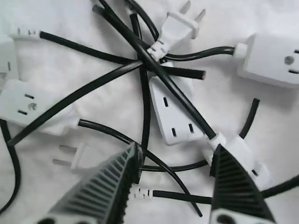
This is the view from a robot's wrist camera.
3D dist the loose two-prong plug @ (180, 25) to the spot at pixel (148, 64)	32 mm
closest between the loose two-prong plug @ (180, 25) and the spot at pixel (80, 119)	the loose two-prong plug @ (180, 25)
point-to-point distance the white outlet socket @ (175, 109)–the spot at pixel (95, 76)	60 mm
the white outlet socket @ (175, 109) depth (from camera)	141 mm
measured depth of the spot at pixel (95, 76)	150 mm
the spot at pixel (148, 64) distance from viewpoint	132 mm
